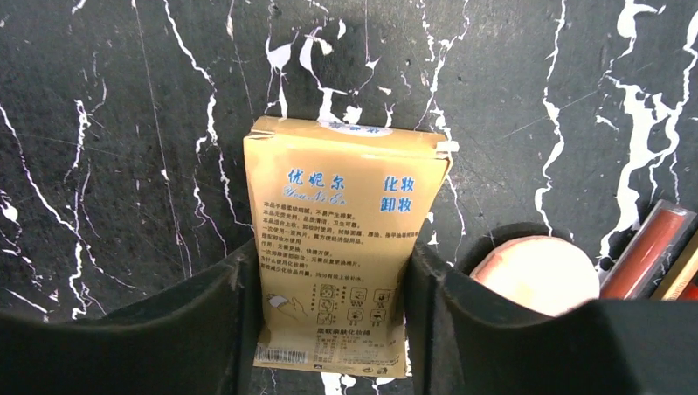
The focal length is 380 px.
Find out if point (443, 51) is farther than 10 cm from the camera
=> yes
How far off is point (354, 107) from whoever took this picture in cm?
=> 14.5 cm
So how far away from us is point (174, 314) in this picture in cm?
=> 7.4 cm
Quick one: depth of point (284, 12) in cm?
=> 13.3 cm
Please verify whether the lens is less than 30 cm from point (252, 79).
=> yes
